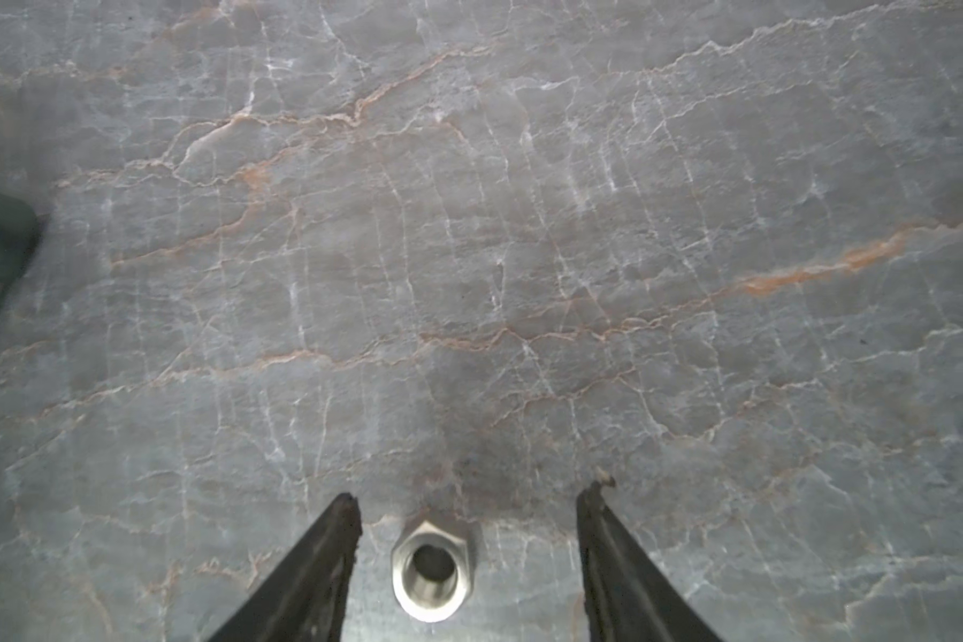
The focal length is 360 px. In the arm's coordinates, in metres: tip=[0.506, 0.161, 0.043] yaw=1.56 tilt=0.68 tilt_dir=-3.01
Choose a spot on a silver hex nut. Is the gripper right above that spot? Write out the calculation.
Silver hex nut: at (431, 570)
Going straight down, the gripper lands at: (470, 488)
Gap right in the image: about -0.013 m
Gap up in the image: about -0.024 m
Image right, in the arm's axes = (cos(yaw), sin(yaw)) = (cos(1.56), sin(1.56)) = (0.011, 1.000)
Image up, in the arm's axes = (-sin(yaw), cos(yaw)) = (-1.000, 0.011)
Move = gap right * image right + gap up * image up = -0.013 * (0.011, 1.000) + (-0.024) * (-1.000, 0.011) = (0.024, -0.013) m
New position = tip + move = (0.506, 0.161) + (0.024, -0.013) = (0.530, 0.148) m
Distance to move = sqrt(0.024^2 + (-0.013)^2) = 0.027 m
Lined up (within 0.02 m)? 0.027 >= 0.02, so no
